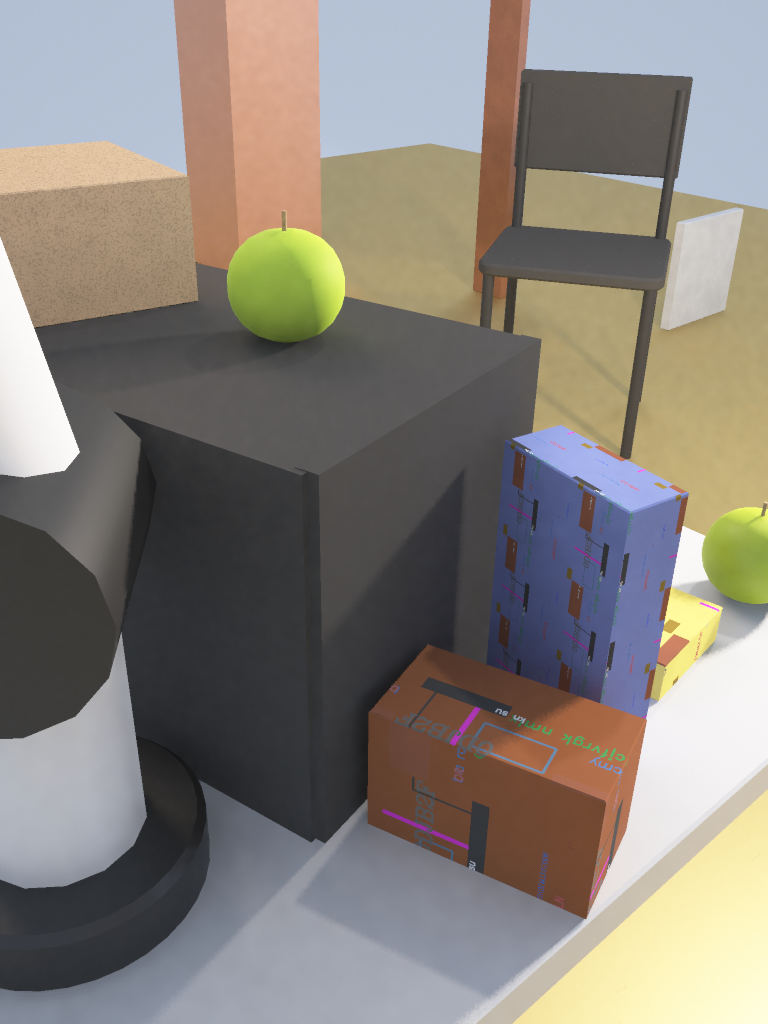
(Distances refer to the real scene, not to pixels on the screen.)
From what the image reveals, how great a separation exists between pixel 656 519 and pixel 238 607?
7.89 inches

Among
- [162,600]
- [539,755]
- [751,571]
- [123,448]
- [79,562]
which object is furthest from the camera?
[751,571]

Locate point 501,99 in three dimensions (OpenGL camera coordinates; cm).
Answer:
(39.6, 139.2, -335.9)

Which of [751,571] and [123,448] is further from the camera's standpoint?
[751,571]

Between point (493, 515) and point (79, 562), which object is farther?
point (493, 515)

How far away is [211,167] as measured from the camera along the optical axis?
146.27 inches

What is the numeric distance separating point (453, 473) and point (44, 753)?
233mm

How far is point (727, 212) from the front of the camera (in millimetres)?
3347

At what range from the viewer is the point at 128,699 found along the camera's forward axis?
1.427 ft

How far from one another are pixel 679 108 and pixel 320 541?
7.815ft

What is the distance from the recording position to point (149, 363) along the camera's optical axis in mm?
509

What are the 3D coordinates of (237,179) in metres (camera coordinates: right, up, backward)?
(-0.534, 1.213, -3.631)

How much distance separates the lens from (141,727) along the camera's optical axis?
55.5 cm

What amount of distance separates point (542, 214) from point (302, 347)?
181.74 inches

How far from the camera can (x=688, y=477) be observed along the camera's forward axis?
2422 mm

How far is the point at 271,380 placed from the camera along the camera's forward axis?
491 mm

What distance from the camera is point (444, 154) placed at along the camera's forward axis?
6281mm

